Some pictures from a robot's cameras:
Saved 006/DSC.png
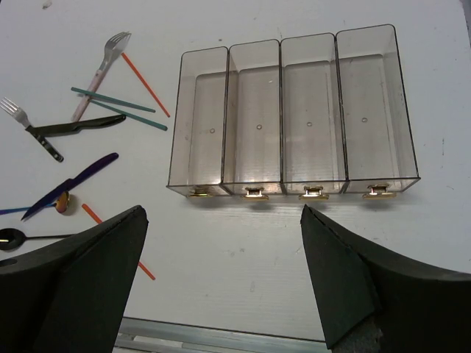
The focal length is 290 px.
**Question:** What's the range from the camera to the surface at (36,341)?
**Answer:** 2.8 inches.

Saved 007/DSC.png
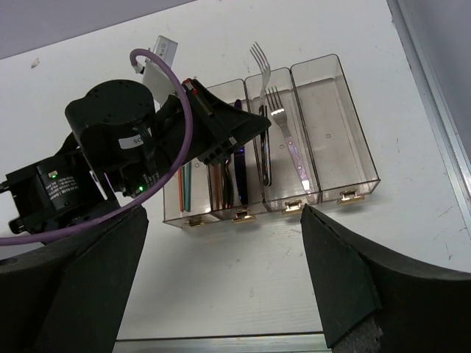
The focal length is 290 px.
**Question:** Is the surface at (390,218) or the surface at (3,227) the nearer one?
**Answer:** The surface at (390,218).

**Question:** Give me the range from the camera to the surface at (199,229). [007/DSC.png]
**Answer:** 19.4 inches.

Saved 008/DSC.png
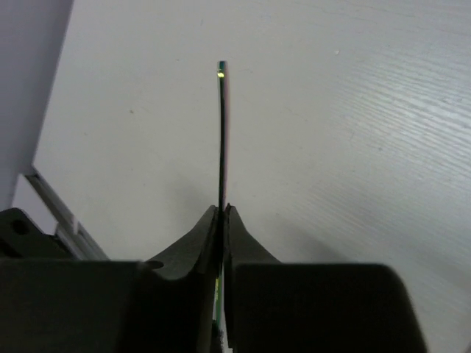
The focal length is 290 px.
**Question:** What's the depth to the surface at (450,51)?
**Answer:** 7.8 inches.

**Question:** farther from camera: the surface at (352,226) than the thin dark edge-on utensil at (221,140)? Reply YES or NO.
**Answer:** NO.

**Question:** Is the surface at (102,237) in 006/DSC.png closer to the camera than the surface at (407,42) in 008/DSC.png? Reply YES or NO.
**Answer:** YES.

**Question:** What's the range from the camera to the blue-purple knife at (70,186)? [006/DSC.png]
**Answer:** 20.2 inches.

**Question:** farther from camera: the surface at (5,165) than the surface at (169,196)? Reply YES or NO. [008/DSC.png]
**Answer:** YES.

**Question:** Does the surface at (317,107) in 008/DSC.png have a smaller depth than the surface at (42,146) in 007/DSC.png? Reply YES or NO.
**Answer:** YES.

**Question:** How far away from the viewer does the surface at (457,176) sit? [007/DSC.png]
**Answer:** 16.8 inches.

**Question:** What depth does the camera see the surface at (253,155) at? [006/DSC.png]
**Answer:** 17.5 inches.

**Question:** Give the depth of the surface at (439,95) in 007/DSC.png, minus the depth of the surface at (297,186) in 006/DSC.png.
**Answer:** 3.9 inches.

